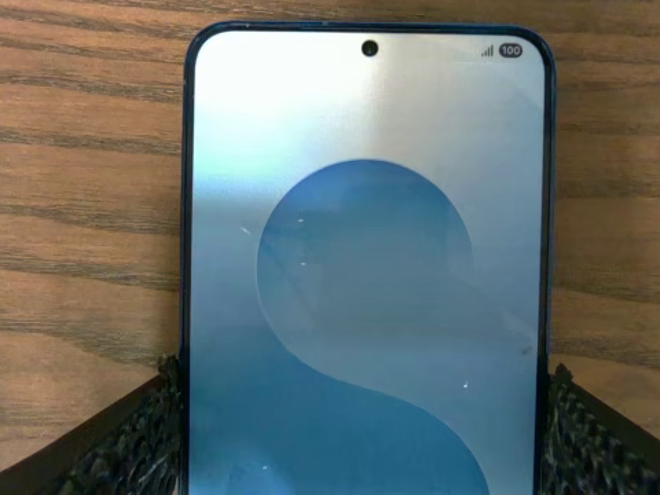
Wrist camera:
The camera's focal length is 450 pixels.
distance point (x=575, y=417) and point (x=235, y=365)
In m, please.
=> approx. 0.067 m
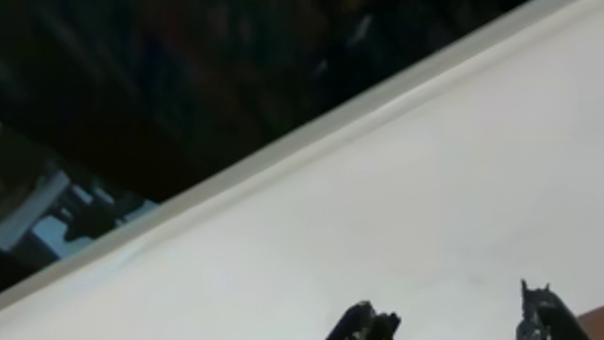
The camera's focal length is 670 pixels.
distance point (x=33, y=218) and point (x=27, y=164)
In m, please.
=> approx. 0.080 m
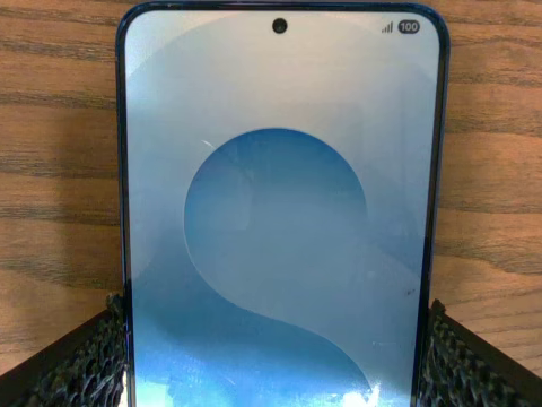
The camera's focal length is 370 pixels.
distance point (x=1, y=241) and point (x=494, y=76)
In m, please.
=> approx. 0.143 m
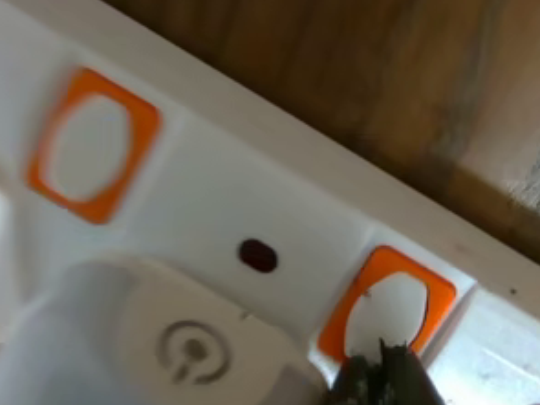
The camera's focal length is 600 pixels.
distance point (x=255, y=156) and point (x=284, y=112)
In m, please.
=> approx. 0.015 m
